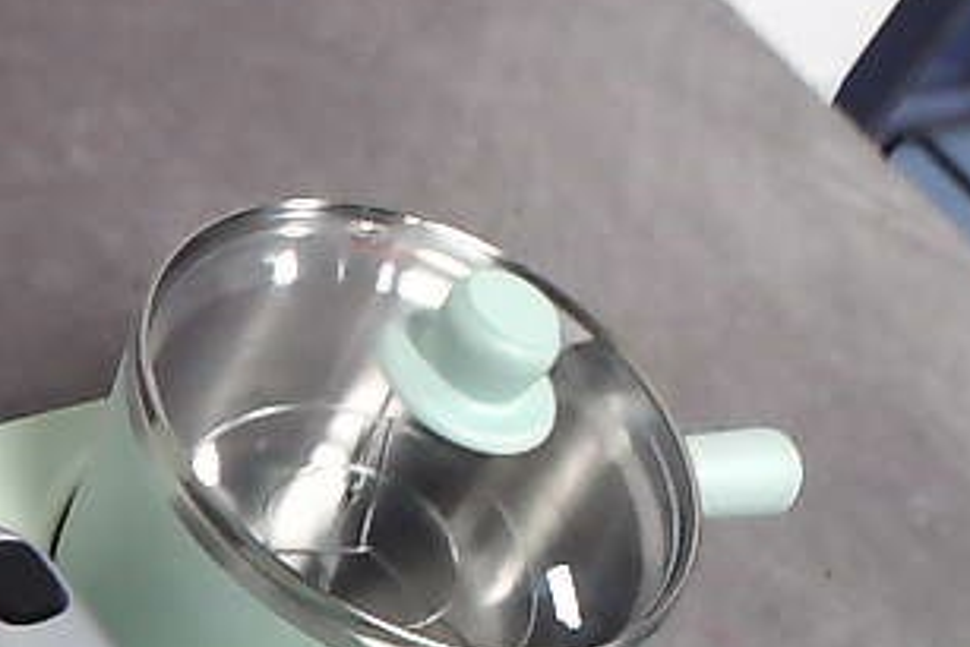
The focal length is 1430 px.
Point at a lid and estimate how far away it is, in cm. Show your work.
Location: (402, 433)
Opposite edges: (157, 286), (667, 608)
Size in the image = √((667 - 157)² + (608 - 286)²) = 603 px
Actual size ≈ 15.2 cm
Depth = focal length × actual size / size in the image = 1430 × 15.2 / 603 = 36.0 cm
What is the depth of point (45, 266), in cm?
54.0
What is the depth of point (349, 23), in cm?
75.9
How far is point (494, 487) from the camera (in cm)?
39.9
